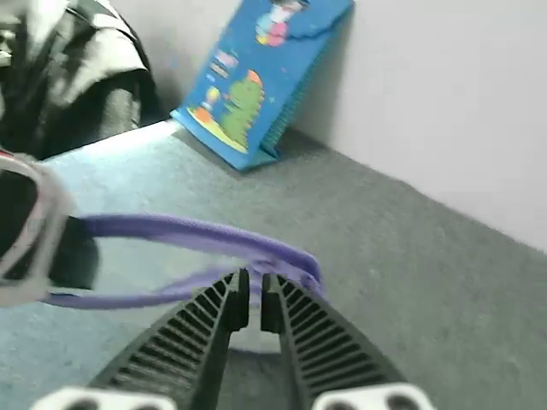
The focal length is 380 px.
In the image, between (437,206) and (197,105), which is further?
(197,105)

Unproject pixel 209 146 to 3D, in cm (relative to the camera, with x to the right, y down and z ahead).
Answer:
(-10.5, -8.6, 56.1)

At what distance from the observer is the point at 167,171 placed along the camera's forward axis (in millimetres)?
528

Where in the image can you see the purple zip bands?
[214, 235]

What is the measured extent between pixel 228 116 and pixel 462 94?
300mm

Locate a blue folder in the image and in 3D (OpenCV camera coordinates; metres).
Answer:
(257,77), at (-0.033, -0.173, 0.521)

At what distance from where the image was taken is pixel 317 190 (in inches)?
19.74

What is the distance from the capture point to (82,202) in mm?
476

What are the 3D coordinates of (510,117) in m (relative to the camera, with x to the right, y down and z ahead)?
(0.233, -0.090, 0.395)

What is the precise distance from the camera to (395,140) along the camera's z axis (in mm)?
509

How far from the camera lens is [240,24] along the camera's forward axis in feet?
1.811

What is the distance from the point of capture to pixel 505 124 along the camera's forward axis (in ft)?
1.316

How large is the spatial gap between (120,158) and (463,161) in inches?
17.84

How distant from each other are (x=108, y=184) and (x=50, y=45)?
1.200ft

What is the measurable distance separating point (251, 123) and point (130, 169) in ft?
0.583

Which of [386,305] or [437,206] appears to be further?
[437,206]

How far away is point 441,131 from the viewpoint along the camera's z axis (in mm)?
457

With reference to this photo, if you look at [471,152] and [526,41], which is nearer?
[526,41]

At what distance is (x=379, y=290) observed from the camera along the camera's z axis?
38.2 cm
